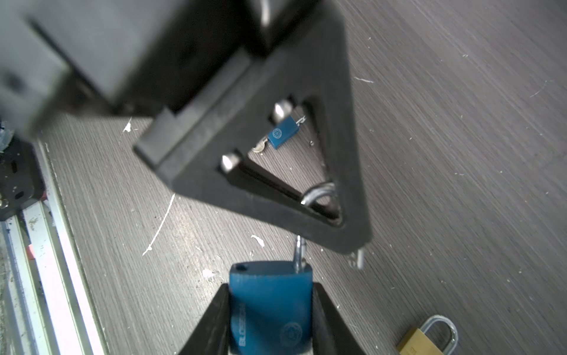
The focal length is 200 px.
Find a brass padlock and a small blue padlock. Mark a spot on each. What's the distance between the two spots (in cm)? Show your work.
Brass padlock: at (416, 344), depth ~ 17.5 cm
Small blue padlock: at (270, 290), depth ~ 8.3 cm
Offset in the image plane ~ 15.9 cm
Depth offset = 17.5 - 8.3 = 9.2 cm
Total distance = sqrt(offset in the image plane**2 + depth offset**2) = sqrt(15.9**2 + 9.2**2) = 18.4 cm
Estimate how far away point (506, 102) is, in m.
0.225
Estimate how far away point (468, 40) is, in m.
0.245
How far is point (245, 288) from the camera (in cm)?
8.3
